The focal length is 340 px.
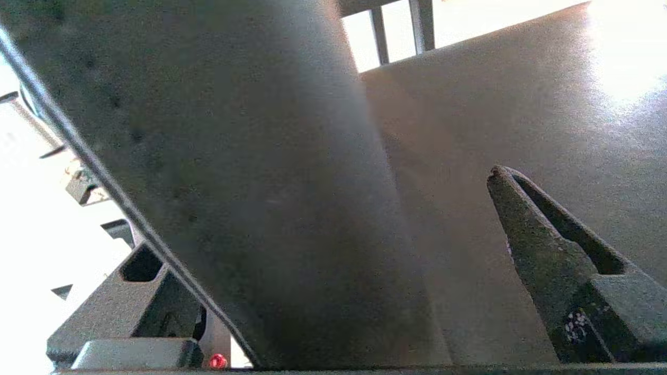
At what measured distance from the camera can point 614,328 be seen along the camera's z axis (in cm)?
6.3

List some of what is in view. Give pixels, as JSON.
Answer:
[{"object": "backrest", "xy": [248, 183]}]

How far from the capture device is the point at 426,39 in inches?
31.93

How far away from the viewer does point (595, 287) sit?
6.8 centimetres

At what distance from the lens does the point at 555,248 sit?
8.0 cm

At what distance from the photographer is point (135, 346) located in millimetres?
59
